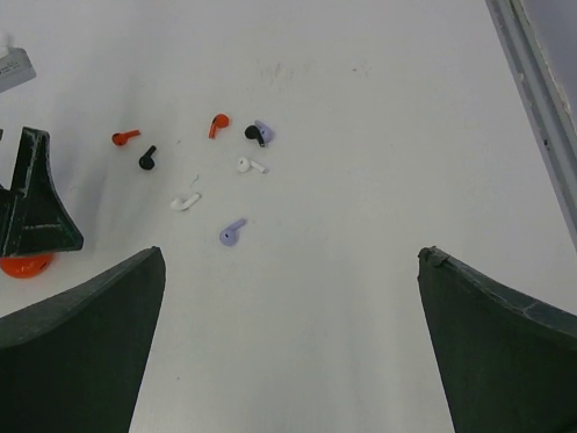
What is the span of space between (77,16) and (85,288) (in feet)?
2.16

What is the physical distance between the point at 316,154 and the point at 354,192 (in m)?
0.06

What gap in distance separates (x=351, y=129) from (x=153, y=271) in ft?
1.28

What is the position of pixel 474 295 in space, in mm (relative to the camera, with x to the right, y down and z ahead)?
(43, 18, 104)

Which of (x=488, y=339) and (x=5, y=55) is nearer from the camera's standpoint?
(x=488, y=339)

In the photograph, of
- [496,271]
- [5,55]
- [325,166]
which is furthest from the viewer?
[325,166]

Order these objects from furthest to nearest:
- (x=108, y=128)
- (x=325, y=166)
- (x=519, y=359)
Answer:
(x=108, y=128), (x=325, y=166), (x=519, y=359)

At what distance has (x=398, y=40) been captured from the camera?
0.56 metres

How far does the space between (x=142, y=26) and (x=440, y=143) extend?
42.8cm

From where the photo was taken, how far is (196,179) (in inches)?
19.01

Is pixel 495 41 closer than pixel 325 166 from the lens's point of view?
No

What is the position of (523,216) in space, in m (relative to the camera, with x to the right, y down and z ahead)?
(0.226, 0.000, 0.430)

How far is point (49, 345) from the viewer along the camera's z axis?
0.267ft

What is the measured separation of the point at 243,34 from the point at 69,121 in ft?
0.80

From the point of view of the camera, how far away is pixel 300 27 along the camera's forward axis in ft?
1.92

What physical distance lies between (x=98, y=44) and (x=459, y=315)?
0.63 meters

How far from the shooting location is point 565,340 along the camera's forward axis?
0.07m

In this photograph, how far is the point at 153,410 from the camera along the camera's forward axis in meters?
0.38

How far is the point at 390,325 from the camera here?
39.2cm

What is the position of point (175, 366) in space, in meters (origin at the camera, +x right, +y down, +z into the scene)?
(-0.096, 0.128, 0.391)

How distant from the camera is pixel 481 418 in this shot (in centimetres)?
10.1

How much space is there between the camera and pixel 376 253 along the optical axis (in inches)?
16.72

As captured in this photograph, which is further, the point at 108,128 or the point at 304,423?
the point at 108,128
